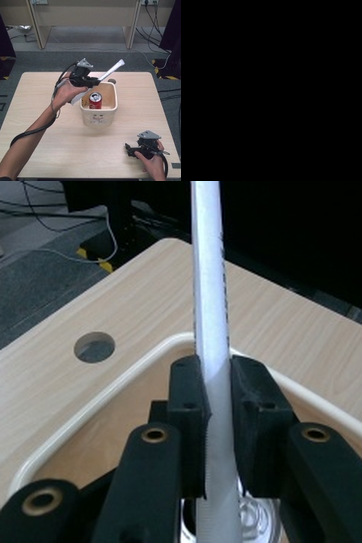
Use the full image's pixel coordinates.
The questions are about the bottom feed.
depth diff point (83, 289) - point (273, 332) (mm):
1019
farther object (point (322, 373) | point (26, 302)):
point (26, 302)
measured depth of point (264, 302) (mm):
459
